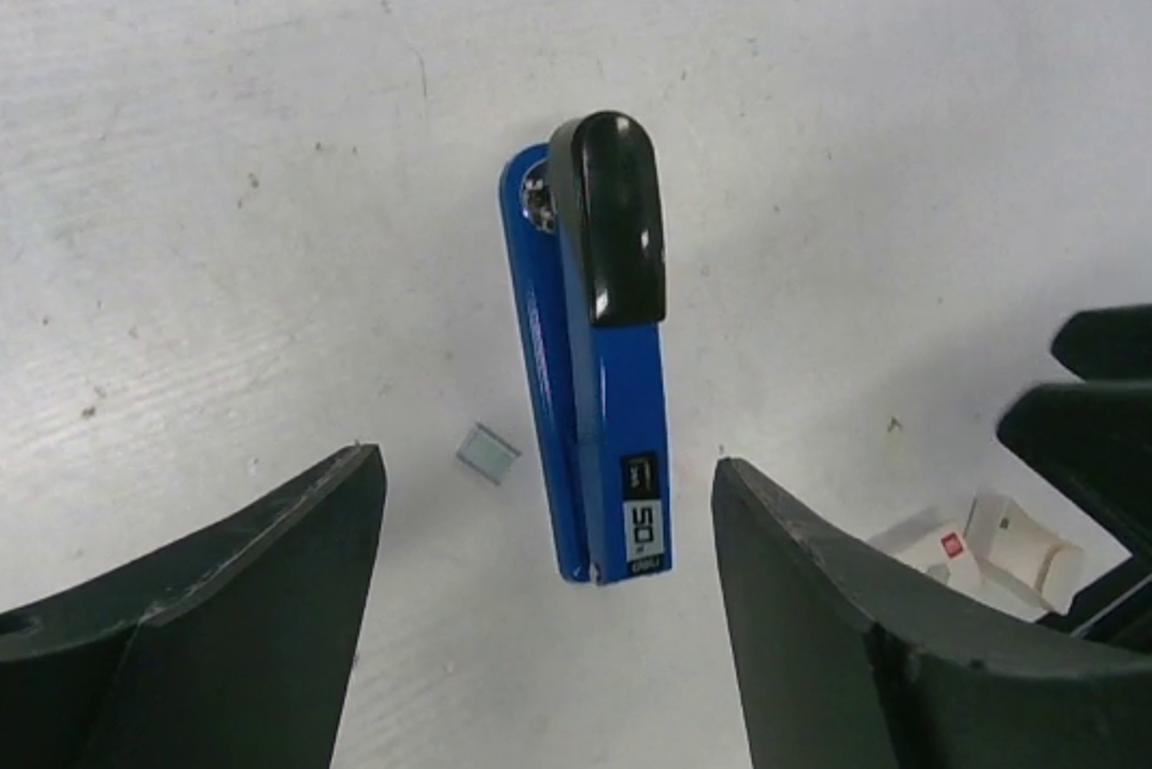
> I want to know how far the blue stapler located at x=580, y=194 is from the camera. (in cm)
24.6cm
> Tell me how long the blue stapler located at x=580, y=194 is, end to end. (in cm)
13.9cm
